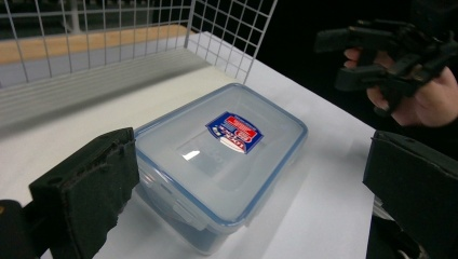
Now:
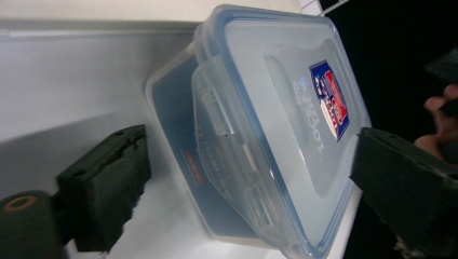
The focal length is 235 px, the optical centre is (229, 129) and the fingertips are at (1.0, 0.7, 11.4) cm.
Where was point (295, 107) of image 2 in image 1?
[200, 157]
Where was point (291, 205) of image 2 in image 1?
[197, 202]
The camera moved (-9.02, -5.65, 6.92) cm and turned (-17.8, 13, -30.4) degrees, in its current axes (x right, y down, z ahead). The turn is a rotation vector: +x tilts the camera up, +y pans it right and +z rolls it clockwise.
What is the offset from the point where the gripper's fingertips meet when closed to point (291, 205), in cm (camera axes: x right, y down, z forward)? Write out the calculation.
In image 1: (197, 202)
Lens distortion: small
Without the rotation = (197, 202) rotated by (17.8, -13, 30.4) degrees = (129, 91)
Parallax in x = 129 - 291 = -162 px
Pixels from centre = 129 - 229 = -100 px
Depth = (focal length · move right - pixels from centre · move ahead) / parallax = (235 · (-9.02) - (-100) · 6.92) / (-162) = (-2119.7 - (-692)) / (-162) = -1427.7 / (-162) = 8.8 cm
Right of the camera = (x - centre x) · depth / focal length = (291 - 229) · 8.8 / 235 = 2.3 cm
Down from the camera = (y - centre y) · depth / focal length = (205 - 129) · 8.8 / 235 = 2.8 cm
From the fingertips = (right, down, depth) - fingertips = (2.3, 2.8, 8.8) - (1.0, 0.7, 11.4) = (1.3, 2.1, -2.6) cm
If I closed now, would that point be between the fingertips? maybe
